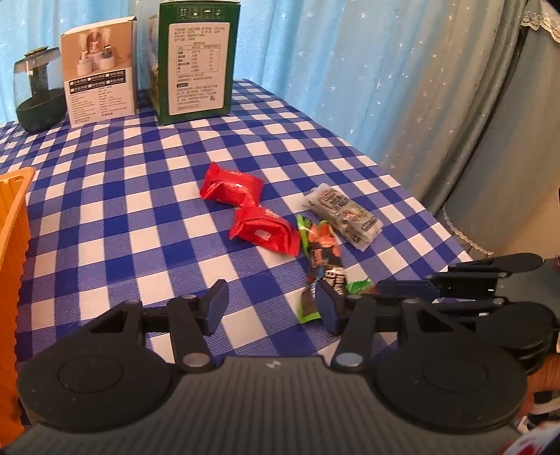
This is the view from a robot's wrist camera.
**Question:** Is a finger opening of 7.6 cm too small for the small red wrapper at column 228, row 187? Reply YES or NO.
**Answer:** NO

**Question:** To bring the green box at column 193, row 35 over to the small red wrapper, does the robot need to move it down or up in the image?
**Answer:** down

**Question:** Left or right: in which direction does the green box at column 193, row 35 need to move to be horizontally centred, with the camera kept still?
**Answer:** right

